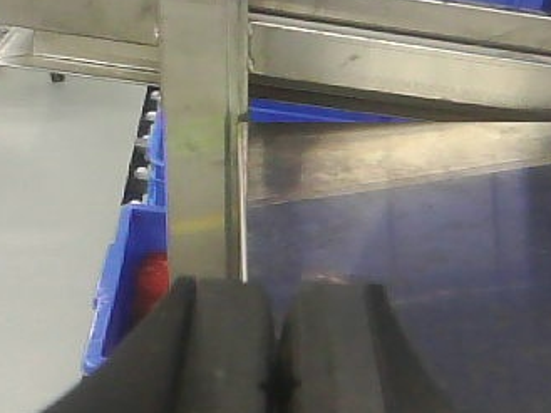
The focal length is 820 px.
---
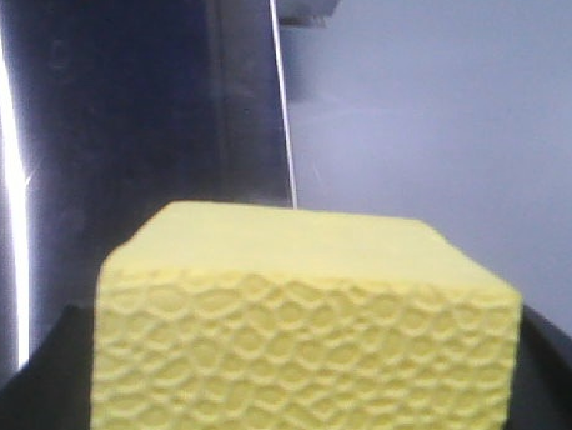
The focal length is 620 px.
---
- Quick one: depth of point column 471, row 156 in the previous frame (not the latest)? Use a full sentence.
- The distance between the camera and point column 471, row 156 in the previous frame (not the latest) comes out to 21.6 in.
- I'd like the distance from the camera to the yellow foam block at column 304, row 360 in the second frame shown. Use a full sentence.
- The camera is separated from the yellow foam block at column 304, row 360 in the second frame shown by 3.3 in.
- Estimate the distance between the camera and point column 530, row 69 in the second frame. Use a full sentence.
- From the lens, point column 530, row 69 in the second frame is about 43.6 in away.
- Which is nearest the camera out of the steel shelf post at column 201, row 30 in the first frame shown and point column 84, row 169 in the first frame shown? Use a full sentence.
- Between the steel shelf post at column 201, row 30 in the first frame shown and point column 84, row 169 in the first frame shown, the lens is nearest to the steel shelf post at column 201, row 30 in the first frame shown.
